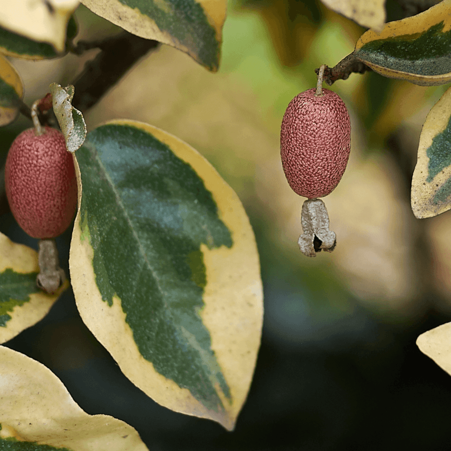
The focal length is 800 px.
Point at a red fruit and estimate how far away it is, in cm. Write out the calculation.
Pixel: (41, 182)
Endpoints: (33, 128), (47, 237)
Size in pixels = √((47 - 33)² + (237 - 128)²) = 110 px
Physical size ≈ 1.6 cm
Depth = focal length × physical size / size in pixels = 800 × 1.6 / 110 = 11.6 cm
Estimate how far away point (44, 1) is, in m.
0.126
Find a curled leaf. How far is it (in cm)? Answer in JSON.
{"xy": [68, 116], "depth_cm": 10.5}
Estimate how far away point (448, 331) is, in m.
0.114
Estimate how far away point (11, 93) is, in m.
0.130
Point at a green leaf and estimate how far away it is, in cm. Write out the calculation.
Pixel: (166, 269)
Endpoints: (117, 121), (227, 427)
Size in pixels = √((227 - 117)² + (427 - 121)²) = 325 px
Physical size ≈ 5.0 cm
Depth = focal length × physical size / size in pixels = 800 × 5.0 / 325 = 12.3 cm
